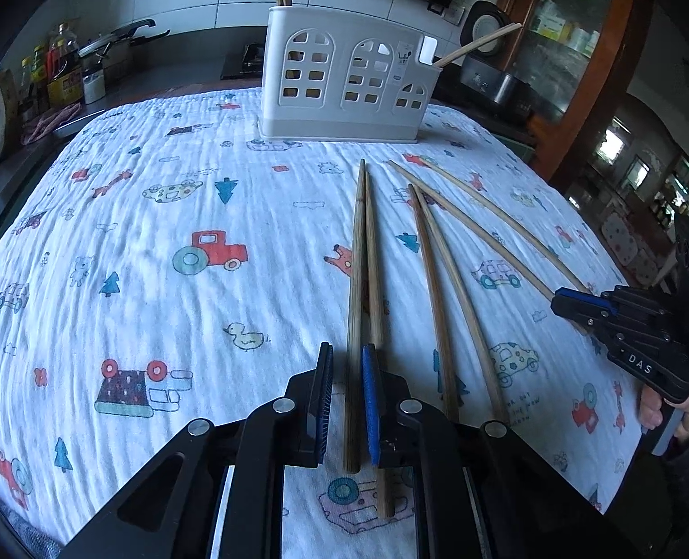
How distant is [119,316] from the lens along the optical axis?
11.2cm

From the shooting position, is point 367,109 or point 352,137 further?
point 352,137

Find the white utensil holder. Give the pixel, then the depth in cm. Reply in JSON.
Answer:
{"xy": [346, 77], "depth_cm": 21.7}

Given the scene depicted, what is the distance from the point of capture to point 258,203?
18.3 centimetres

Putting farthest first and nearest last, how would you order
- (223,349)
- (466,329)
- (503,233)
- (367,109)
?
(367,109)
(503,233)
(466,329)
(223,349)

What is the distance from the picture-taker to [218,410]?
0.101 metres

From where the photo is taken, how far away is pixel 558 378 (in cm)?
14.0

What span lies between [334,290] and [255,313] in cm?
4.4

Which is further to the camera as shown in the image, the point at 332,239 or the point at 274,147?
the point at 274,147

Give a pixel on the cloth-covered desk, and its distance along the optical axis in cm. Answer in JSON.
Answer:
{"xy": [165, 207], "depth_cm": 16.6}

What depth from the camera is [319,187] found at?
0.681ft

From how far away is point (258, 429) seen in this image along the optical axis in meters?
0.066

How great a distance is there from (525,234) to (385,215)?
152 millimetres

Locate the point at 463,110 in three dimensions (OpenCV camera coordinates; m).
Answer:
(0.358, -0.514, 0.672)

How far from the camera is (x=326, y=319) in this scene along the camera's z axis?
0.459 feet

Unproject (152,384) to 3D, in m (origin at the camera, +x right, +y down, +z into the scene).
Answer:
(-0.088, 0.048, 0.099)

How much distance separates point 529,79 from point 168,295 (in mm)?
1455

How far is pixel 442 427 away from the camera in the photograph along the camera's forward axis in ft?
0.219

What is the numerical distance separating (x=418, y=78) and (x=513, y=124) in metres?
0.900
